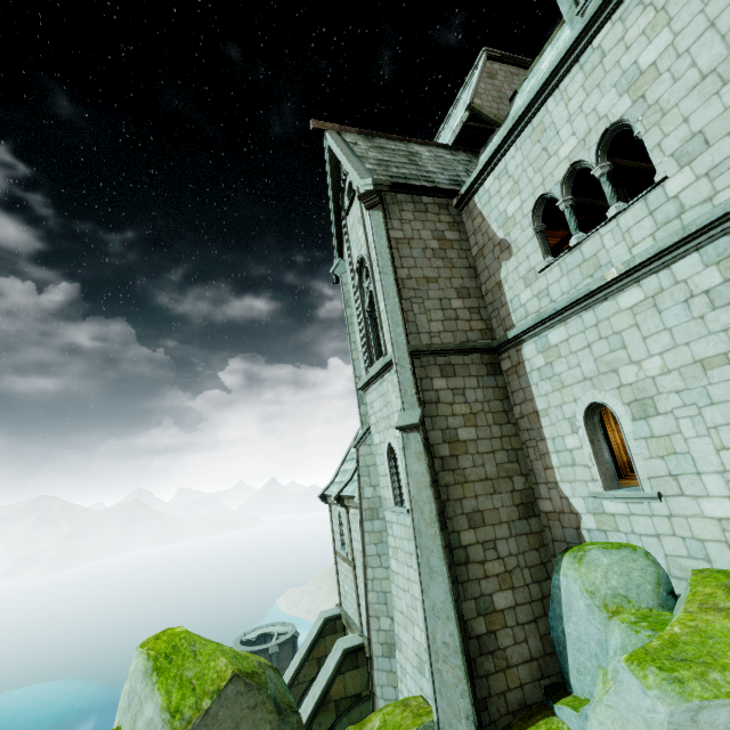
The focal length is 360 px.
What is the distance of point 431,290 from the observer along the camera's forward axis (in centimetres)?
1099

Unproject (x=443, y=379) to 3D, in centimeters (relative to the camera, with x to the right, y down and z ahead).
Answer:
(217, 40, 1015)

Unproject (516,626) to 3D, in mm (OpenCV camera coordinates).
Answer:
(3471, 6012, 8383)

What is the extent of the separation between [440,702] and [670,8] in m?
13.6

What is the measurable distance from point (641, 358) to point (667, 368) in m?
0.49

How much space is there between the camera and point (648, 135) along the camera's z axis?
6.76 meters

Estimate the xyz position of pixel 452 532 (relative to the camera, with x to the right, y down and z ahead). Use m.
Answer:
(2.12, 4.06, 8.88)

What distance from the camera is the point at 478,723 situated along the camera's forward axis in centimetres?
726

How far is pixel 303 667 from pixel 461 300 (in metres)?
18.7

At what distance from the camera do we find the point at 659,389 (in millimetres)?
6777

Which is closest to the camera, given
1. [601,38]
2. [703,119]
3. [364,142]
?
[703,119]

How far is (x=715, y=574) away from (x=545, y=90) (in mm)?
10456

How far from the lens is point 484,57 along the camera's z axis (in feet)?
51.8

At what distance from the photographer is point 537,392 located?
9609mm

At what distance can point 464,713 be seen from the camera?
7.18 meters

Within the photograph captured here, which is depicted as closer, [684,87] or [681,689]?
[681,689]

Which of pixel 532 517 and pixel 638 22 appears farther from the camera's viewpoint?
pixel 532 517

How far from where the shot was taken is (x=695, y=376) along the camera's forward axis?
624cm

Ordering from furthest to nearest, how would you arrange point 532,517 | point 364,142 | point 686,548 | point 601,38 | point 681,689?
point 364,142
point 532,517
point 601,38
point 686,548
point 681,689

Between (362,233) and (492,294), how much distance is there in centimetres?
502

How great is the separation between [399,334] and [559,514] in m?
6.10

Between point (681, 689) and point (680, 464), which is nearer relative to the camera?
point (681, 689)

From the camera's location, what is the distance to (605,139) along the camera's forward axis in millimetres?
7648
